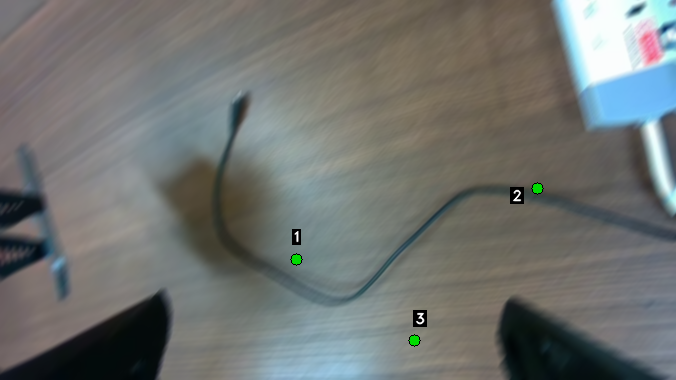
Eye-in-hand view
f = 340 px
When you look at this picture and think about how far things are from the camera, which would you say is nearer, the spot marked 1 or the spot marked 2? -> spot marked 2
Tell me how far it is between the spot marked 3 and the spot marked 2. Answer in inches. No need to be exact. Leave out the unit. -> 7
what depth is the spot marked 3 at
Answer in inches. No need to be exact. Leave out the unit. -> 12
